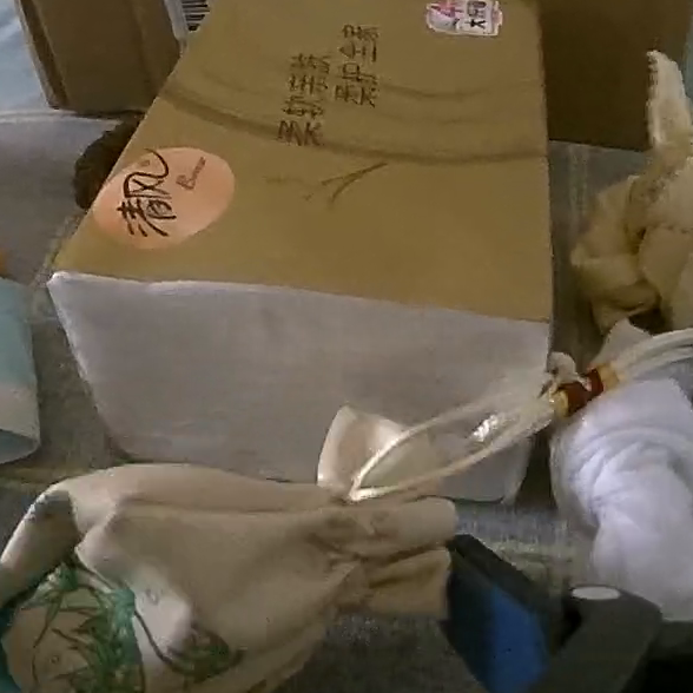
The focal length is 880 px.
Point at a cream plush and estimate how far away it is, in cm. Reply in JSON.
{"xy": [672, 230], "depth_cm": 19.2}
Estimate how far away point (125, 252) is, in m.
0.169
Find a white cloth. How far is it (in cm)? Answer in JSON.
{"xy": [660, 489], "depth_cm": 14.1}
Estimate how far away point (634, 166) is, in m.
0.257
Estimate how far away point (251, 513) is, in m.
0.124
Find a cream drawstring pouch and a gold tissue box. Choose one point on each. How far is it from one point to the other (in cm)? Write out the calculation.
Cream drawstring pouch: pixel (176, 595), depth: about 11.5 cm
Gold tissue box: pixel (318, 195), depth: about 17.1 cm
Difference across the image: about 6.8 cm
Depth difference = 17.1 - 11.5 = 5.6 cm
Total distance = sqrt(difference across the image^2 + depth difference^2) = sqrt(6.8^2 + 5.6^2) = 8.8 cm
